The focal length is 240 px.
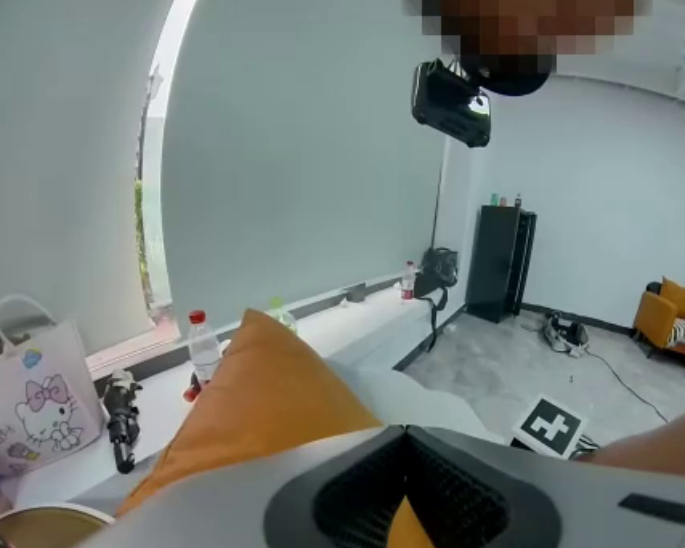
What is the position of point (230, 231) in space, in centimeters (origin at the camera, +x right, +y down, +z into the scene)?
(-30.9, -11.9, 67.1)

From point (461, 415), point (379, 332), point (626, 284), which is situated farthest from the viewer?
point (626, 284)

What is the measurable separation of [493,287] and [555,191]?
51.54 inches

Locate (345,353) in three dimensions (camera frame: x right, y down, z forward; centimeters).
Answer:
(0.5, 26.9, 80.6)

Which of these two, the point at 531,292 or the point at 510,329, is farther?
the point at 531,292

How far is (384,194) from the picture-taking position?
1.184 m

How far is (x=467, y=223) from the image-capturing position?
169.1 cm

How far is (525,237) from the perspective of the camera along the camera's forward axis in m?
1.849

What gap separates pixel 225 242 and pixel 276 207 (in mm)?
194

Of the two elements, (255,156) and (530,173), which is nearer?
(255,156)

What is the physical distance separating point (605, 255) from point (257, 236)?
9.811 ft

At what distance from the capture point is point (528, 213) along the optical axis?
179.6cm

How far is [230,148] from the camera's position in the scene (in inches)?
24.50

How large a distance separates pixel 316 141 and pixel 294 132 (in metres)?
0.099

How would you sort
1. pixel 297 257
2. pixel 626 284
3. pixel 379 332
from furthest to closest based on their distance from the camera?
pixel 626 284 > pixel 379 332 > pixel 297 257

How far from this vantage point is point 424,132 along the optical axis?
1.375m

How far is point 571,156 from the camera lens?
1.701 metres

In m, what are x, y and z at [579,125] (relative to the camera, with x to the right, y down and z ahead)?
(2.274, -1.660, 1.582)

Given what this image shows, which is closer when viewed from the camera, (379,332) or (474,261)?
(379,332)

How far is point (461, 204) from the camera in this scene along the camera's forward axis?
164.1cm

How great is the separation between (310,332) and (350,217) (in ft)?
1.638

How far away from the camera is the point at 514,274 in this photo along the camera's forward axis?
1.930 m

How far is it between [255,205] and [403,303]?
2.710 feet
